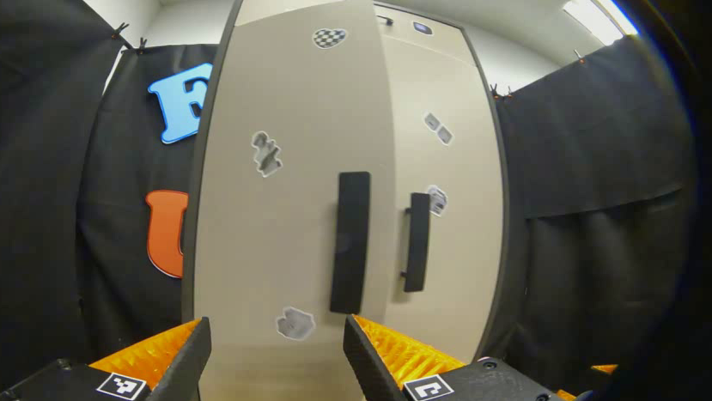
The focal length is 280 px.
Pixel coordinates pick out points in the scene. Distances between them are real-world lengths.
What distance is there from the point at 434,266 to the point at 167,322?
0.775m

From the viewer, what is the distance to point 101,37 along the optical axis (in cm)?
46.6

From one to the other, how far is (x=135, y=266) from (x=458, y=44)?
1080 millimetres

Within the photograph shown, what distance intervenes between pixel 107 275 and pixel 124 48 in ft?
3.347

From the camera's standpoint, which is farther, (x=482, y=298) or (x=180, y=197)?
(x=180, y=197)

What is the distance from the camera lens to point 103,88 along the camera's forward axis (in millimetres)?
555

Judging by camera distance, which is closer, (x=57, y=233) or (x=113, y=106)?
(x=57, y=233)

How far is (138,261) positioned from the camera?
1.981 ft

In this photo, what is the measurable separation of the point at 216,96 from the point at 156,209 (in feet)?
1.892

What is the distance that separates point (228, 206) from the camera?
28.6 cm

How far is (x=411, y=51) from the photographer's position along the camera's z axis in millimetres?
429

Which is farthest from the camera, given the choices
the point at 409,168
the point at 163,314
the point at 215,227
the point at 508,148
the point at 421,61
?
the point at 508,148

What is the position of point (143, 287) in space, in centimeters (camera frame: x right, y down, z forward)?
(-61.2, 30.2, 59.3)

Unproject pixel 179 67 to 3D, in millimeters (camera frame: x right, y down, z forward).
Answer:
(-640, -601, 777)

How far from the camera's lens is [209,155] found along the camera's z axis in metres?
0.303

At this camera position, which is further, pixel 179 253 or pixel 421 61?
pixel 179 253

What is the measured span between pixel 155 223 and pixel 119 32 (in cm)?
88.2

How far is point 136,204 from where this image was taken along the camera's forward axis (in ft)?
2.080

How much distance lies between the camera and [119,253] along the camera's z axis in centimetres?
57.2

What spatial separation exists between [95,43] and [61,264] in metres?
0.848

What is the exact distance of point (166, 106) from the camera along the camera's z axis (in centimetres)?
73.5

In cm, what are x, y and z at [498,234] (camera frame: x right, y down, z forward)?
(24.3, 6.2, 41.4)

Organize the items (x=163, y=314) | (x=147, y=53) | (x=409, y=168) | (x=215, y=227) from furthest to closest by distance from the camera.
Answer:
1. (x=147, y=53)
2. (x=163, y=314)
3. (x=409, y=168)
4. (x=215, y=227)
